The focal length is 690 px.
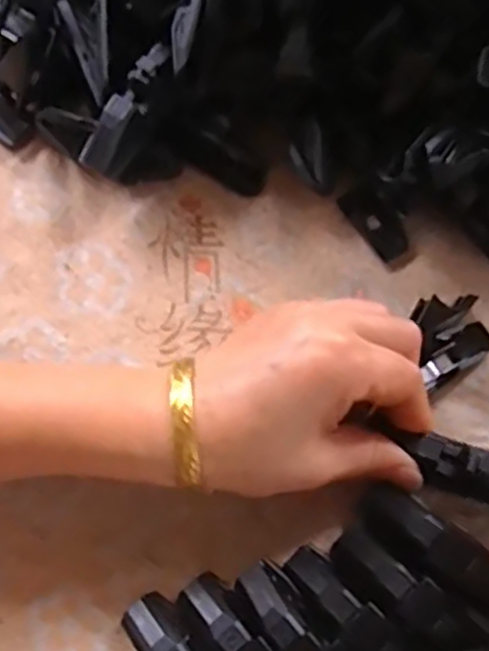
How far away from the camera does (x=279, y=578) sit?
0.274 m

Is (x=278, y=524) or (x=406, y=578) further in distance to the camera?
(x=278, y=524)

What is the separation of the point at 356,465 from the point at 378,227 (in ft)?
0.413

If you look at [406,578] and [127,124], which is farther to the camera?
[127,124]

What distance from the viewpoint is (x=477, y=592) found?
25.8 cm

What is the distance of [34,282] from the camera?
0.343 meters

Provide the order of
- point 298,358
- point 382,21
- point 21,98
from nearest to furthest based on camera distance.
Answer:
point 298,358
point 382,21
point 21,98

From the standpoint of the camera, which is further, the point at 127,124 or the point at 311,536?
the point at 127,124

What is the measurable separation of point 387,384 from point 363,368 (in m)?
0.015

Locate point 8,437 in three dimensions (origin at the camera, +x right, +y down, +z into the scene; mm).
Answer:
(-87, 42, 254)

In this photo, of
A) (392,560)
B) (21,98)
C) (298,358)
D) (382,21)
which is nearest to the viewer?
(298,358)

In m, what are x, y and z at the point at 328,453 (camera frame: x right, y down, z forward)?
(0.032, 0.049, 0.259)

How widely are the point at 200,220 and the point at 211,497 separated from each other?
0.139 metres

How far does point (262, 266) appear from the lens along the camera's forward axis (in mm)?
340

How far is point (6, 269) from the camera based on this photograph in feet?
1.138

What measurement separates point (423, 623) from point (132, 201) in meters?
0.242

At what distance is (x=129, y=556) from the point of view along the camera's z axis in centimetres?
29.2

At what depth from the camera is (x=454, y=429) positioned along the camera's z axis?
30.3 centimetres

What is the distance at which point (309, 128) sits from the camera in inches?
13.12

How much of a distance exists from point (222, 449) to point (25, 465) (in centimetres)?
8.0

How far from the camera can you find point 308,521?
29.0 cm

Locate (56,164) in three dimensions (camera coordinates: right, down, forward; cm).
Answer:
(-9.8, -8.3, 36.8)
